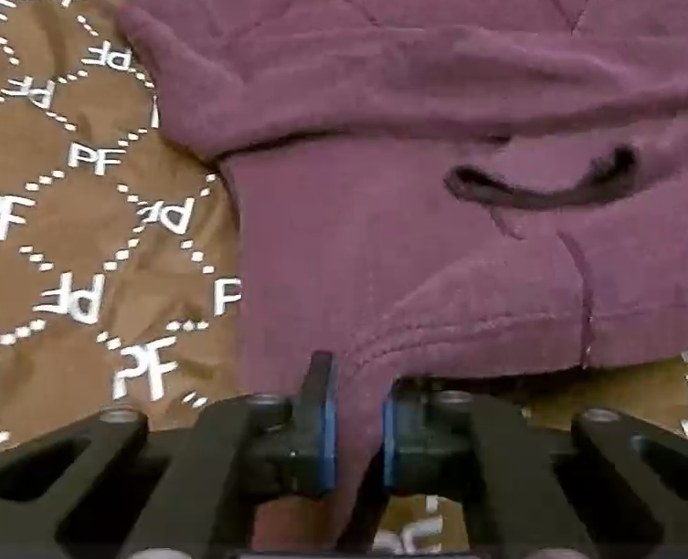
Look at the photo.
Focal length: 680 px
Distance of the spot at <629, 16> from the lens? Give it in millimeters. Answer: 391 millimeters or so.
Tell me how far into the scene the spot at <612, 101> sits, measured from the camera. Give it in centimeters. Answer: The spot at <612, 101> sits about 32.8 centimeters away.
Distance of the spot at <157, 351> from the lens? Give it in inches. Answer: Around 11.9 inches.
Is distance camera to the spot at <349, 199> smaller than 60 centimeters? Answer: yep
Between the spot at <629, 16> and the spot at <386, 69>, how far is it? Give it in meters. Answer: I get 0.169 meters.
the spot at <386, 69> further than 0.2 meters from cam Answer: yep
